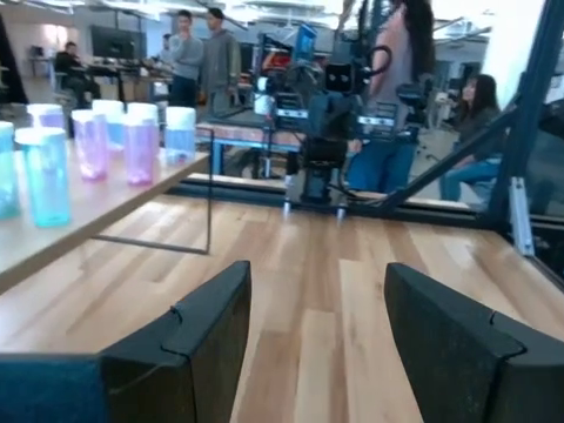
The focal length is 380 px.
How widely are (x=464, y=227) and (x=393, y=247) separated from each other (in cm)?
21.3

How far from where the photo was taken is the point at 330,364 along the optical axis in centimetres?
35.8

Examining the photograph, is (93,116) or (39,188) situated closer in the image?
(39,188)

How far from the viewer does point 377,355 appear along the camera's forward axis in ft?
1.23

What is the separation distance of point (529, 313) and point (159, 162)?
0.49 m

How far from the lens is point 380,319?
43.3cm

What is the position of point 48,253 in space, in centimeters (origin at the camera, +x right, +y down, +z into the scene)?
(-14.2, 2.5, 23.2)

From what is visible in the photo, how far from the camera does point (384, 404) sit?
1.044ft

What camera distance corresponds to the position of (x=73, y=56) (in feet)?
13.75

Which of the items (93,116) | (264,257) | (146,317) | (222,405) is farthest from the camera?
(264,257)

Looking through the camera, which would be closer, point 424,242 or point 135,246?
point 135,246

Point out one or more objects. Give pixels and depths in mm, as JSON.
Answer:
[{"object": "medicine bottles", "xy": [46, 176], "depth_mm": 246}]

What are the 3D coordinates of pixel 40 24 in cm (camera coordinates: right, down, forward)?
(-255.0, -198.0, 405.3)

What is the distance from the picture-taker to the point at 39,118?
34.6 centimetres

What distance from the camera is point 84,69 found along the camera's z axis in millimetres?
4253

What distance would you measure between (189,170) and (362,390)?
29.7 cm

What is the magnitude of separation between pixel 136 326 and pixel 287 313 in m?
0.16

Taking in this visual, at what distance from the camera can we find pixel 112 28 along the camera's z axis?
4.21m
